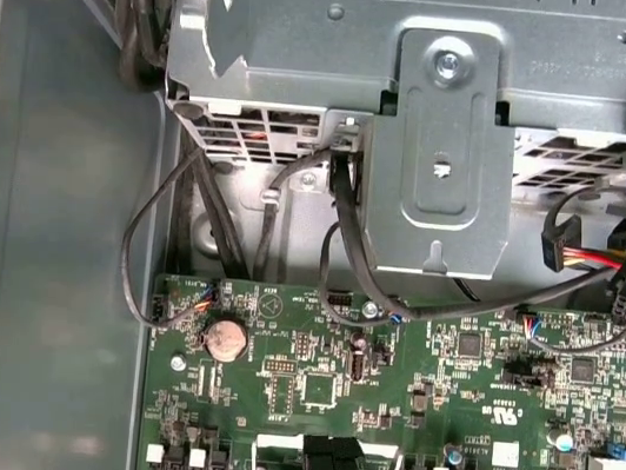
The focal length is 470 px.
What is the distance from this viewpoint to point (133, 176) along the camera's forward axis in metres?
0.203

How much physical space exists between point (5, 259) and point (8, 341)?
23 millimetres

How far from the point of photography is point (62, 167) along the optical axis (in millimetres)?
143

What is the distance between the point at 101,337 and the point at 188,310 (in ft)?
0.142

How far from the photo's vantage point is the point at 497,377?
23.5 centimetres

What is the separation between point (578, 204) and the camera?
0.260 meters

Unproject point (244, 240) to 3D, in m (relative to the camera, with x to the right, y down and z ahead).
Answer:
(-0.038, 0.003, 0.255)

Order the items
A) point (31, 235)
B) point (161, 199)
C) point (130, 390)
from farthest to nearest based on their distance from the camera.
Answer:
point (161, 199) → point (130, 390) → point (31, 235)

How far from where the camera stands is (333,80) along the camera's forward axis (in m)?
0.164

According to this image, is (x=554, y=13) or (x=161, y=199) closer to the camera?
(x=554, y=13)

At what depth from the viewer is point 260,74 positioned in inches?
6.45

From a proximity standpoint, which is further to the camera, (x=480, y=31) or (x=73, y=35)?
(x=480, y=31)

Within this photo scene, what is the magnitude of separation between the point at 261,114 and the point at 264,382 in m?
0.132

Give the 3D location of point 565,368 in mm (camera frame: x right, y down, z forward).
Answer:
(128, 67, 236)

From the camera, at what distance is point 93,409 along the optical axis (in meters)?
0.178

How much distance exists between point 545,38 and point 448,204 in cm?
6.7

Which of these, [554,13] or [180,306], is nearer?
[554,13]

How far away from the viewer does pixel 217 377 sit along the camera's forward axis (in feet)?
0.758

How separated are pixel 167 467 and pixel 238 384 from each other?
0.052 m

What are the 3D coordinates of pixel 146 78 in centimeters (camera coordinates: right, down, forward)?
(-6.7, -6.3, 18.6)

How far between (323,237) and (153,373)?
11.4 cm

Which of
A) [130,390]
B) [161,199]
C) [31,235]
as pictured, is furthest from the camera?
[161,199]

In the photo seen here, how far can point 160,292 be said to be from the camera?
0.765 ft
